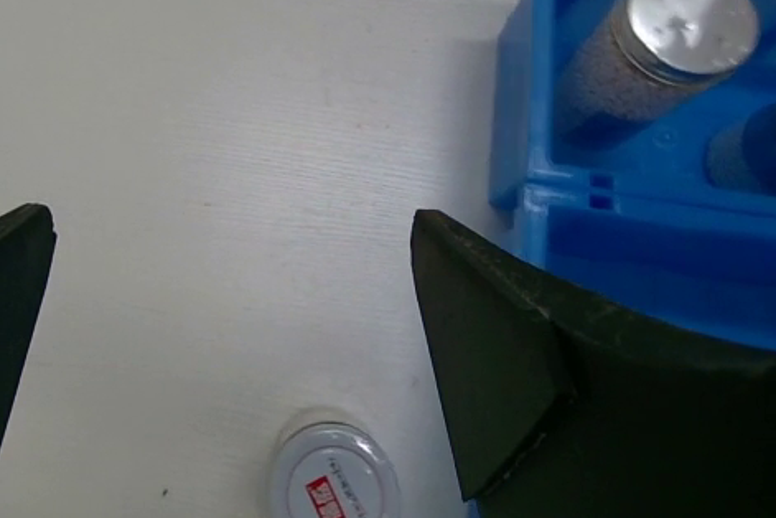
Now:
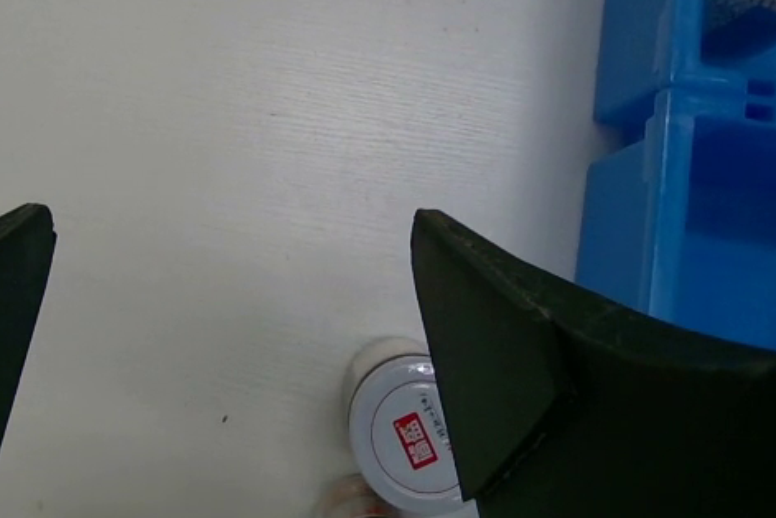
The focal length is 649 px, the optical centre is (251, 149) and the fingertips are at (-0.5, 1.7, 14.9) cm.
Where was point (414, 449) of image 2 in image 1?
[324, 509]
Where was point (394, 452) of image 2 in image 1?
[307, 513]
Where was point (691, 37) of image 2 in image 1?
[543, 140]
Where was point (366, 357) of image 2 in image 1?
[289, 427]
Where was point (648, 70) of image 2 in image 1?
[519, 164]
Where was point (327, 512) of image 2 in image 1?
out of view
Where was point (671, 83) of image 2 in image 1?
[528, 178]
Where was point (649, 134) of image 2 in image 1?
[517, 221]
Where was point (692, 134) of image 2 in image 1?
[547, 221]
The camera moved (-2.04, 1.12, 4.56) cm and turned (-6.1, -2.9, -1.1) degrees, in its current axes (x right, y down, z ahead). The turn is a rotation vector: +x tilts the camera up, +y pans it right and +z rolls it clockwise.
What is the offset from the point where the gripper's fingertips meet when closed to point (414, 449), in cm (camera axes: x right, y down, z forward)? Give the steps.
In image 1: (324, 509)
Lens distortion: small
Corrected for the turn = (324, 509) rotated by (6.1, 2.9, 1.1) degrees = (347, 427)
Shift in x = 347 - 414 = -67 px
Pixels from centre = 347 - 251 = 96 px
Depth = (focal length · move right - pixels from centre · move ahead) / shift = (649 · (-2.04) - 96 · 4.56) / (-67) = (-1323.96 - 437.76) / (-67) = -1761.72 / (-67) = 26.3 cm
Right of the camera = (x - centre x) · depth / focal length = (414 - 251) · 26.3 / 649 = 6.6 cm
Down from the camera = (y - centre y) · depth / focal length = (449 - 149) · 26.3 / 649 = 12.2 cm
Offset = (right, down, depth) - fingertips = (6.6, 12.2, 26.3) - (-0.5, 1.7, 14.9) = (7.1, 10.5, 11.4) cm
Would the fingertips close on that exact spot? no
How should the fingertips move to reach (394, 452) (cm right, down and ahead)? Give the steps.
In image 1: (307, 513)
Lens distortion: small
Corrected for the turn = (307, 513) rotated by (6.1, 2.9, 1.1) degrees = (330, 430)
Shift in x = 330 - 394 = -64 px
Pixels from centre = 330 - 251 = 79 px
Depth = (focal length · move right - pixels from centre · move ahead) / shift = (649 · (-2.04) - 79 · 4.56) / (-64) = (-1323.96 - 360.24) / (-64) = -1684.2 / (-64) = 26.3 cm
Right of the camera = (x - centre x) · depth / focal length = (394 - 251) · 26.3 / 649 = 5.8 cm
Down from the camera = (y - centre y) · depth / focal length = (452 - 149) · 26.3 / 649 = 12.3 cm
Offset = (right, down, depth) - fingertips = (5.8, 12.3, 26.3) - (-0.5, 1.7, 14.9) = (6.3, 10.6, 11.4) cm
Would the fingertips close on that exact spot? no
